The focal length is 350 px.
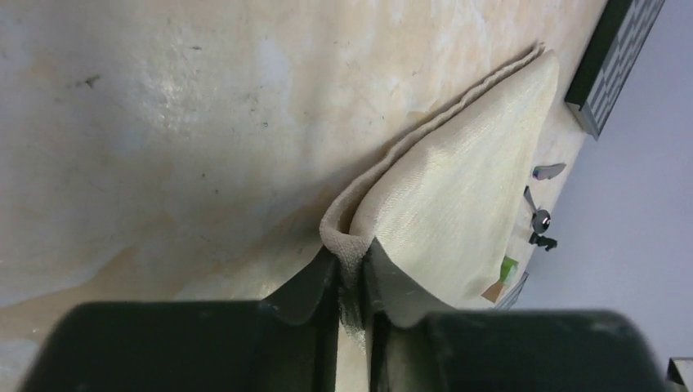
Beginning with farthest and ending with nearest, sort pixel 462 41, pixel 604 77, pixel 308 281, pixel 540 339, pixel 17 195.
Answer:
pixel 604 77, pixel 462 41, pixel 308 281, pixel 17 195, pixel 540 339

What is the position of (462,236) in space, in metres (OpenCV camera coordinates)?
(0.083, 0.030, 0.265)

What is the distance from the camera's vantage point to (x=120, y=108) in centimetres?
7.5

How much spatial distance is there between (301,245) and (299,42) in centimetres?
7.6

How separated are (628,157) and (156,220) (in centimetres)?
81.7

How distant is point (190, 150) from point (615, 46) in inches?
18.86

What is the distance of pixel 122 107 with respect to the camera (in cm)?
7.5

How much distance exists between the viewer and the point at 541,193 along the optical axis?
529 mm

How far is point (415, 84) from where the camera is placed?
158 millimetres

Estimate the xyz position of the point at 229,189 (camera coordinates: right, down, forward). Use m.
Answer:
(-0.037, -0.002, 0.105)

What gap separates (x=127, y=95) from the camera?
0.075m

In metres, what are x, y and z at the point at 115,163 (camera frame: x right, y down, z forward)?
(-0.053, -0.007, 0.079)

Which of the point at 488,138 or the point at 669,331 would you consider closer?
the point at 488,138

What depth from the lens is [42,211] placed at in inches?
2.84

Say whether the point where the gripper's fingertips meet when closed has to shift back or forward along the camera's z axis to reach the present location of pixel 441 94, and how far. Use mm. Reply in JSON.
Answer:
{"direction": "forward", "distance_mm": 30}

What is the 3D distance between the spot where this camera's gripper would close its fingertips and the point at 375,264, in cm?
4.3

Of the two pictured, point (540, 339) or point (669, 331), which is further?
point (669, 331)

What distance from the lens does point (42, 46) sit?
0.063 meters

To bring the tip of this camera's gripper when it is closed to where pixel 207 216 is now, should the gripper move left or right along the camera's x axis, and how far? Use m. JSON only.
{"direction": "left", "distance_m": 0.042}

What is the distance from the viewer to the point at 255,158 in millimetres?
108

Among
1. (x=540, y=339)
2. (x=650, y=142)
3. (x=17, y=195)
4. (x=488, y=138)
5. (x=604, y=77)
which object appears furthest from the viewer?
(x=650, y=142)

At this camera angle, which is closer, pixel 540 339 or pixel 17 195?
pixel 540 339

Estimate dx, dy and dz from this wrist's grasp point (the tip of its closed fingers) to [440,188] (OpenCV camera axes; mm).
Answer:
(48, -24, 42)

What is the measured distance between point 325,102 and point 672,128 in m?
0.769

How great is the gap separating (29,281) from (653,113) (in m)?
0.848

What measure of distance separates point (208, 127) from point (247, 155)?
1.5 centimetres

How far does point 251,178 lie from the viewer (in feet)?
0.360
